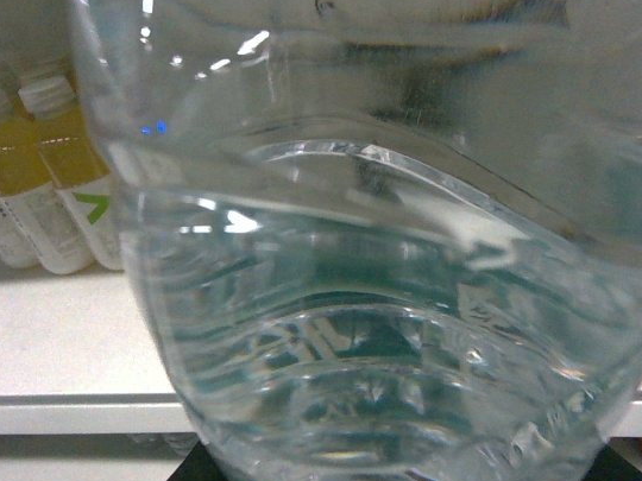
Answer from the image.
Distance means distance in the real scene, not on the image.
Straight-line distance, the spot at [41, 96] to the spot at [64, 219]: 4.4 inches.
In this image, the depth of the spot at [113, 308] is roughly 17.3 inches.
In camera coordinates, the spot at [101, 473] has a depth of 25.2 inches.
